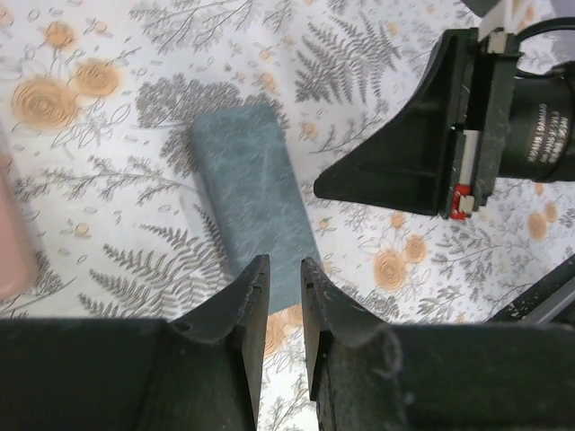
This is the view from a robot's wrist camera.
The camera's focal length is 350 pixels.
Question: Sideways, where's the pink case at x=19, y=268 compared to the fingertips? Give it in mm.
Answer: left by 159 mm

